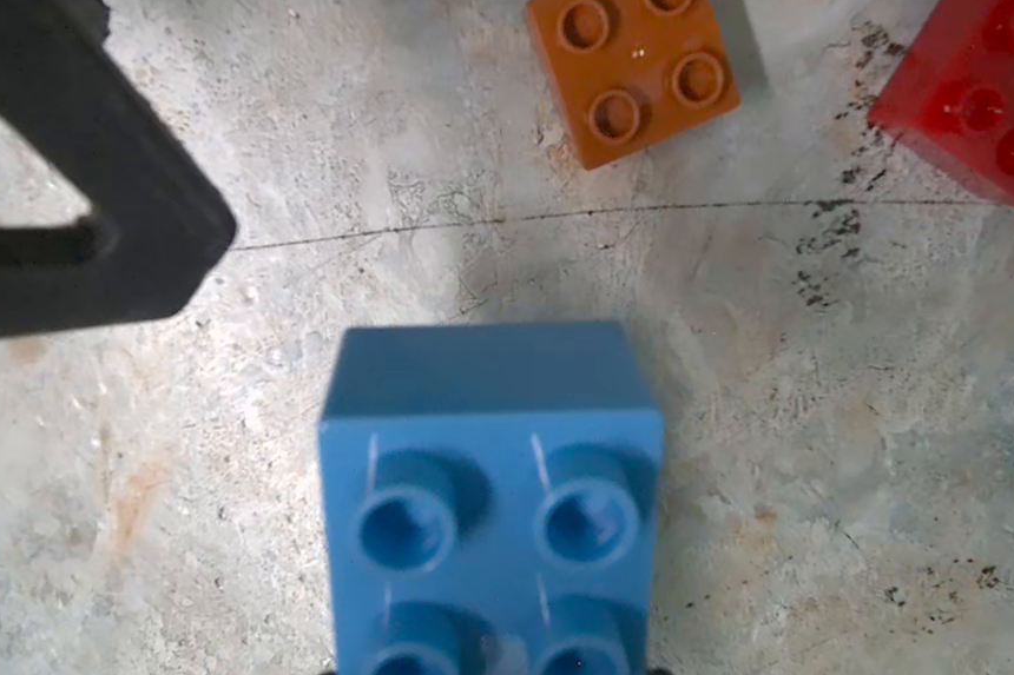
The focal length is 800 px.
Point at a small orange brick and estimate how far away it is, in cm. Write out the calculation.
Pixel: (630, 32)
Edges: (551, 80), (718, 22)
Apparent size = sqrt((718 - 551)**2 + (80 - 22)**2) = 177 px
Physical size ~ 3.2 cm
Depth = focal length * physical size / apparent size = 800 * 3.2 / 177 = 14.5 cm
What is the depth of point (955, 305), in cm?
17.9
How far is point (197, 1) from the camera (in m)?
0.161
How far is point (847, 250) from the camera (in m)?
0.175
